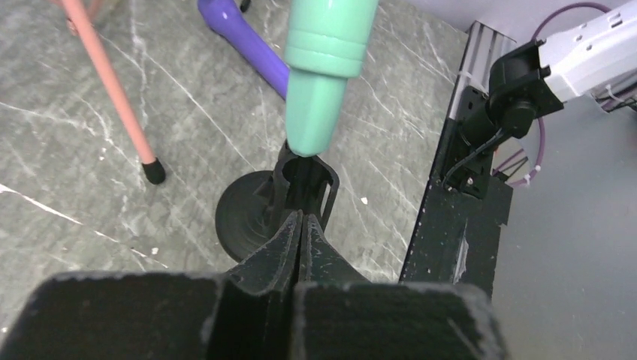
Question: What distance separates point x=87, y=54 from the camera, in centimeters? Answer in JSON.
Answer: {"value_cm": 39.8}

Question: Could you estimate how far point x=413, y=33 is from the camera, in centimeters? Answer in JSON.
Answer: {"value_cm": 57.5}

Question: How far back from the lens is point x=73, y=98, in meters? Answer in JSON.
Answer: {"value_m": 0.371}

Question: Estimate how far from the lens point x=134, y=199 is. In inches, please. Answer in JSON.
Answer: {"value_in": 13.5}

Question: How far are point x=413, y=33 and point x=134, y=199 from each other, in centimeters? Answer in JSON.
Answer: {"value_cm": 51.8}

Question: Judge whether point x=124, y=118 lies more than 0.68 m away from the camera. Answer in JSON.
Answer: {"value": false}

